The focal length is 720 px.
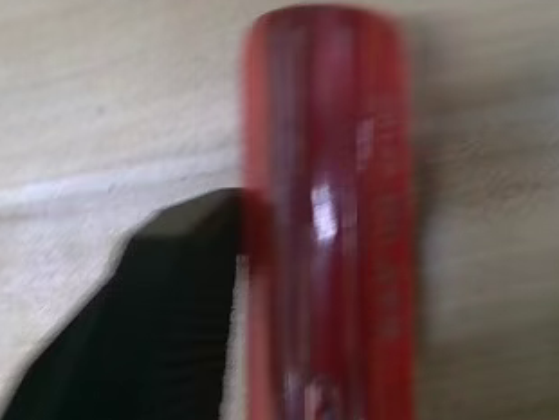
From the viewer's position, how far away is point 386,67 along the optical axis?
97mm

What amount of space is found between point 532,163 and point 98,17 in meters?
0.080

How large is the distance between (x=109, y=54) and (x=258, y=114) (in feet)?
0.133

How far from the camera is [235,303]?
0.105 metres

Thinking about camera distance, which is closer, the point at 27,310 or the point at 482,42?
the point at 482,42

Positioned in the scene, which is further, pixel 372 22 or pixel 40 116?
pixel 40 116

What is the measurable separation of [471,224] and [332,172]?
30mm

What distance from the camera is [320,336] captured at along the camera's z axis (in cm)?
9.7

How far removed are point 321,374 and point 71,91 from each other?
0.069 m

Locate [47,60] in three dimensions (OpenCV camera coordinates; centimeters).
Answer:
(-4.1, -2.7, 13.2)

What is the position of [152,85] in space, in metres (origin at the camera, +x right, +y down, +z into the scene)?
(-0.022, -0.022, 0.126)

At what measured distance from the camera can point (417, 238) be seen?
11.5 cm

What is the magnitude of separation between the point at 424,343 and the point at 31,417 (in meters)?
0.063

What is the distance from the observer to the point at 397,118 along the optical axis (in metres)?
0.099

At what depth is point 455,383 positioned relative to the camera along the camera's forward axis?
114 mm

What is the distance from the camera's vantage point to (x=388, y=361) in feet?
0.323

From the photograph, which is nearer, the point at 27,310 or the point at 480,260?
the point at 480,260

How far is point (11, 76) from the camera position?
0.439 ft

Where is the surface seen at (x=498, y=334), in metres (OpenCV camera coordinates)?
(0.035, 0.020, 0.112)

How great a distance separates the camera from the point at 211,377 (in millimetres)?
94
